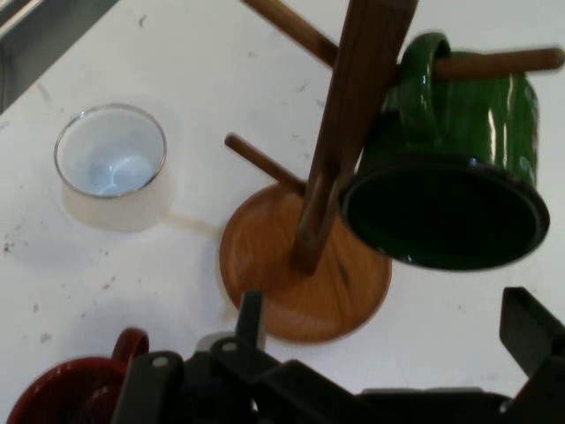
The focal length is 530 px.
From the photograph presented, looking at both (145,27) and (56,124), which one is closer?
(56,124)

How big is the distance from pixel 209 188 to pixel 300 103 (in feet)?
0.443

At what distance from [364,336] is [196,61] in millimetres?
335

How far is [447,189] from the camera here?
266 mm

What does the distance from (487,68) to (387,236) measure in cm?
10.6

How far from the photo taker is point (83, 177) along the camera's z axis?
1.557 feet

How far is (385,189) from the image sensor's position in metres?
0.270

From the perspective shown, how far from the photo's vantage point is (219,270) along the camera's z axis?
1.557 ft

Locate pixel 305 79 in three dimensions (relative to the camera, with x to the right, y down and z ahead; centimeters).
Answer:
(2.4, -14.1, 57.0)

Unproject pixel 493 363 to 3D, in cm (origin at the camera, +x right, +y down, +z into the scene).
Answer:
(17.5, 12.7, 44.8)

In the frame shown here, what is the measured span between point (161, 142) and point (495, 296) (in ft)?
1.037

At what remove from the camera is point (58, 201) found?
1.631 ft

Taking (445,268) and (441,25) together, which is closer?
(445,268)

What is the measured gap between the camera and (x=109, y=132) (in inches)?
18.44

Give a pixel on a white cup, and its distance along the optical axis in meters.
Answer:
(113, 169), 0.507 meters

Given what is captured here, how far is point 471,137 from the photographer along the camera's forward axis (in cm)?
21.5

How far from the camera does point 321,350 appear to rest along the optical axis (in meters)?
0.448

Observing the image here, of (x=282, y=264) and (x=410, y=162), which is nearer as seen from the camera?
(x=410, y=162)
